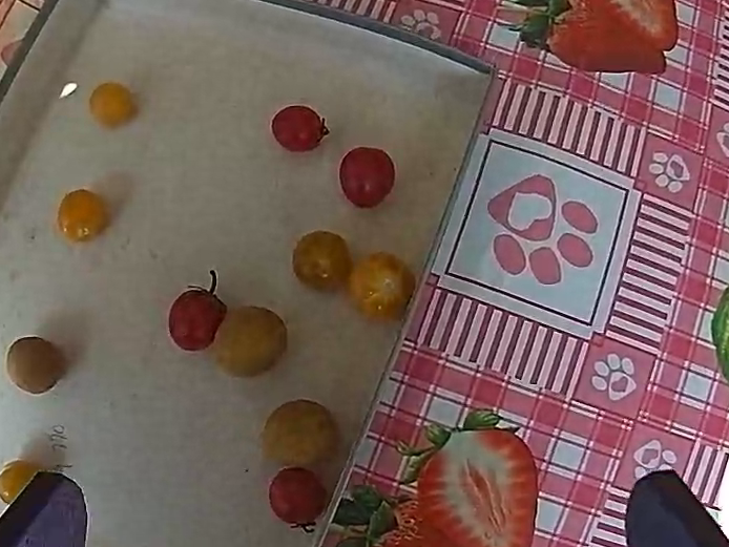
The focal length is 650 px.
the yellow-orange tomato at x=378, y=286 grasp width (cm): 2.4
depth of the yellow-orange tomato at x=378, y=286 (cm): 23.7
